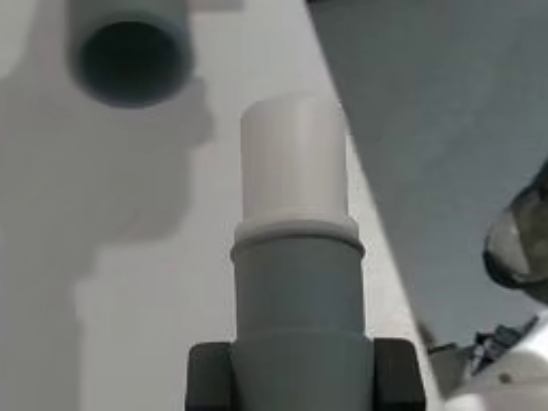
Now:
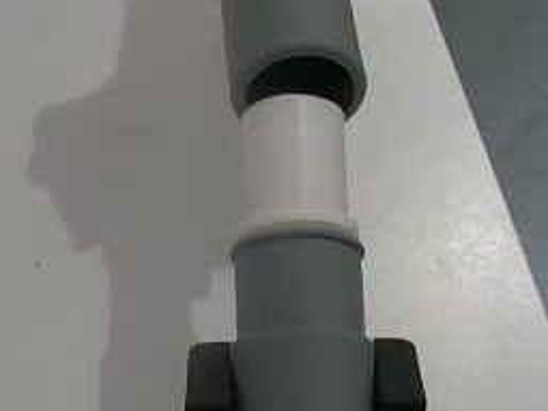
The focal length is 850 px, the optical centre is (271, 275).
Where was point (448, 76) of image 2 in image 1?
[312, 59]
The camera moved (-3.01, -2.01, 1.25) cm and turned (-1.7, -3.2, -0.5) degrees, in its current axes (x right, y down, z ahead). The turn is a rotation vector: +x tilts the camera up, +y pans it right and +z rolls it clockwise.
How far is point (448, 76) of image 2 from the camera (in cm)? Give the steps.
In image 1: (312, 59)
Lens distortion: small
Without the rotation = (312, 59) rotated by (1.7, 3.2, 0.5) degrees = (362, 32)
Parallax in x = 362 - 448 = -86 px
Pixels from centre = 362 - 271 = 91 px
Depth = (focal length · move right - pixels from centre · move ahead) / parallax = (850 · (-3.01) - 91 · 1.25) / (-86) = (-2558.5 - 113.75) / (-86) = -2672.25 / (-86) = 31.1 cm
